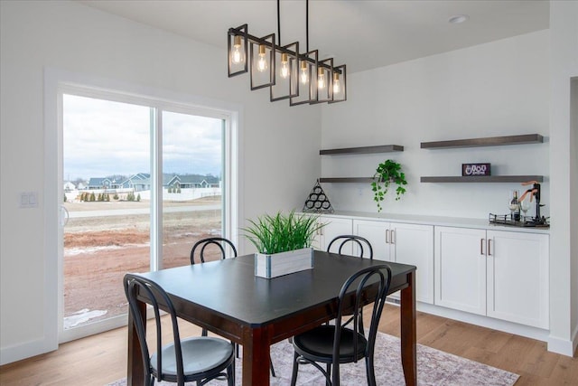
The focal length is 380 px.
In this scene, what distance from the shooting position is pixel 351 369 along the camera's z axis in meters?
2.69

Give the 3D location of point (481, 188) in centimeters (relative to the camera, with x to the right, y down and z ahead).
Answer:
(199, -5, 396)

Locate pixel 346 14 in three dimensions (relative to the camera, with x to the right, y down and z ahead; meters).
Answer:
(0.49, -1.53, 3.30)

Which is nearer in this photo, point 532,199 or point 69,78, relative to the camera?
point 69,78

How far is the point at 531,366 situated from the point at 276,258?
2090mm

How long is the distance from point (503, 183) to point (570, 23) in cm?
149

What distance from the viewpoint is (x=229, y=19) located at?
339cm

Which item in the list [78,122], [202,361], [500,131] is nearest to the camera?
[202,361]

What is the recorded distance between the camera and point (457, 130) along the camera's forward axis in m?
4.16

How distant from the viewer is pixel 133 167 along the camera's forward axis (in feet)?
11.7

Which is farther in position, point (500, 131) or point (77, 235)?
point (500, 131)

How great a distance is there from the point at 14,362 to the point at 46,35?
242 cm

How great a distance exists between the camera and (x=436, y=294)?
12.3 feet

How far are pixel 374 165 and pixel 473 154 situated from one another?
1187 mm

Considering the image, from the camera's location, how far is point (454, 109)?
4168mm

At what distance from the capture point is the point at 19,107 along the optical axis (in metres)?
2.80

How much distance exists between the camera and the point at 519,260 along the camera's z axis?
3242mm

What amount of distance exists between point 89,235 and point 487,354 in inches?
133

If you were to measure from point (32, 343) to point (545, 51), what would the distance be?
502cm

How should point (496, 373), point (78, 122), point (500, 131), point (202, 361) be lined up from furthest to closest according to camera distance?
point (500, 131) → point (78, 122) → point (496, 373) → point (202, 361)

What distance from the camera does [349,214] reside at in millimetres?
4555

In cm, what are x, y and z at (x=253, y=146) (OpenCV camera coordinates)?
(-41, -53, 442)

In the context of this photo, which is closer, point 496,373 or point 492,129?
point 496,373
